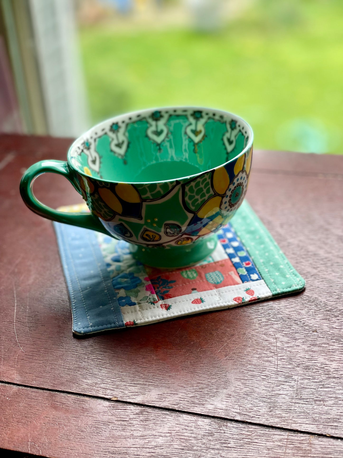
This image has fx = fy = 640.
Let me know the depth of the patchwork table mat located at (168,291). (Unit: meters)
0.376 m
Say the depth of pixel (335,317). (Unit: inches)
14.1 in
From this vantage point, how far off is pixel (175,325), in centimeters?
35.8 cm
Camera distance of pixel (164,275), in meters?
0.389 m
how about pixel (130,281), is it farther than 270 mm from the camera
Yes
